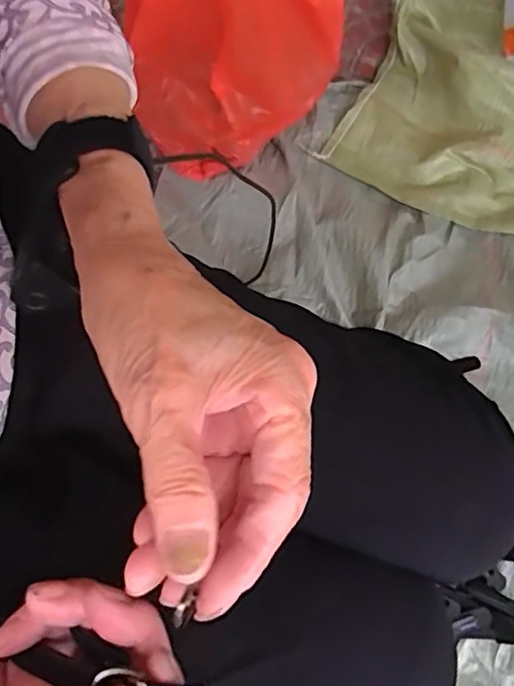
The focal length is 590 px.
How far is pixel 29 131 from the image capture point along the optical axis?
311 millimetres

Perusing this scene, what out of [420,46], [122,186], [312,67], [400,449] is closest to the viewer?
[122,186]

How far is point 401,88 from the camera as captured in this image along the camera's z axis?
33.69 inches

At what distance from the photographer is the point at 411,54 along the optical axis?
0.84 m

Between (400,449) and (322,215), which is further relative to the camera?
(322,215)

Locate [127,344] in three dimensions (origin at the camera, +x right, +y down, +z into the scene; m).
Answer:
(-0.045, 0.000, 0.208)

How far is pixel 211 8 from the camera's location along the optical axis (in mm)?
626

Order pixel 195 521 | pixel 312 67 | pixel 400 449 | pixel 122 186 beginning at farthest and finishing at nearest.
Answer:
pixel 312 67, pixel 400 449, pixel 122 186, pixel 195 521

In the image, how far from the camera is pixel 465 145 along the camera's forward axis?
78.9 centimetres

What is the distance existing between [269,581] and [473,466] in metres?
0.12

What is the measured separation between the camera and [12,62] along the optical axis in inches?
11.26

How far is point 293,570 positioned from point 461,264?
23.03 inches

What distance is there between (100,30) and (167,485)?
227 mm

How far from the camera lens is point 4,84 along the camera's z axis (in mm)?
302

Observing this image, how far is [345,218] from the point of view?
2.599 ft

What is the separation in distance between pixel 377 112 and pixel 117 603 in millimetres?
779

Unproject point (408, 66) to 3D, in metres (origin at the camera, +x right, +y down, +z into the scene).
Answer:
(0.229, -0.417, 0.857)

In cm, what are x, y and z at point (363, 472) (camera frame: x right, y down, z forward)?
(5.4, 6.4, 30.2)

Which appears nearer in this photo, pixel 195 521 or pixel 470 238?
pixel 195 521

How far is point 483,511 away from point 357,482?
0.201 ft

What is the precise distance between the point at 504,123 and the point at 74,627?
79.7 cm

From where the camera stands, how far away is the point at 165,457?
19.9cm
